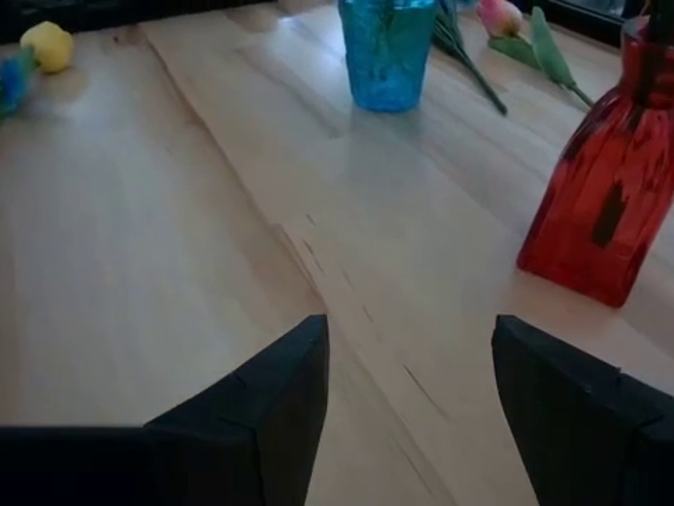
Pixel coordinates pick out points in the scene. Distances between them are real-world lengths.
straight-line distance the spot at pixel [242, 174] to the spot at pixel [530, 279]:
181 mm
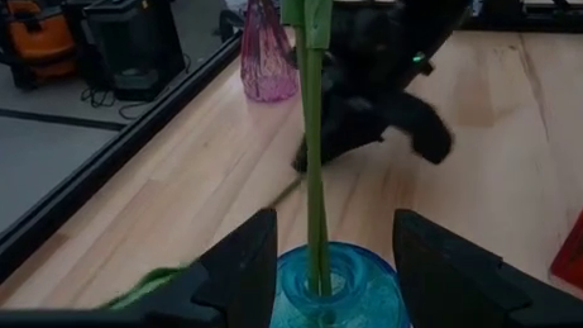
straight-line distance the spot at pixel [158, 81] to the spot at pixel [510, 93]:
2141 mm
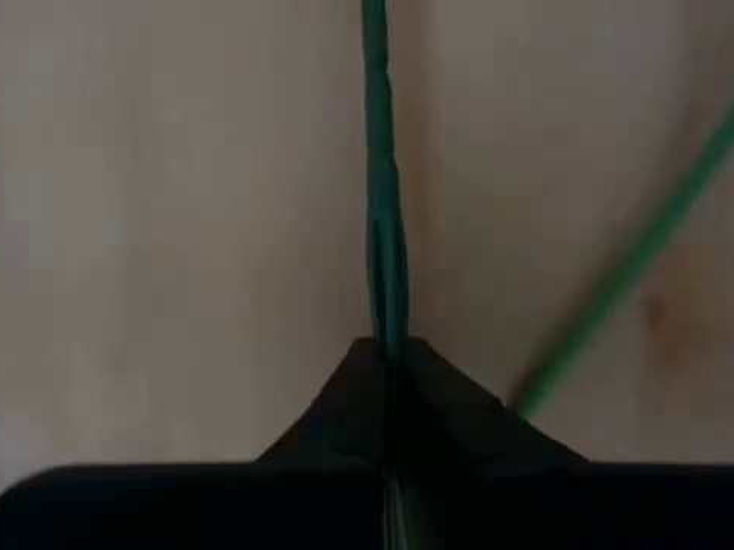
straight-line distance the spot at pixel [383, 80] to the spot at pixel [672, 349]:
88 mm
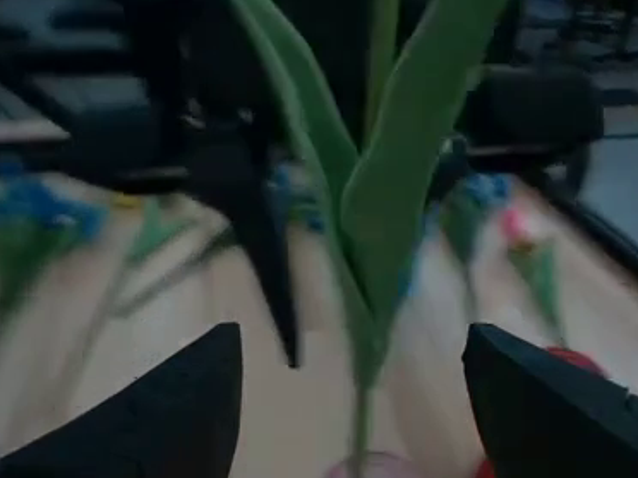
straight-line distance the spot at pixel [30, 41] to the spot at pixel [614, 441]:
1085 mm
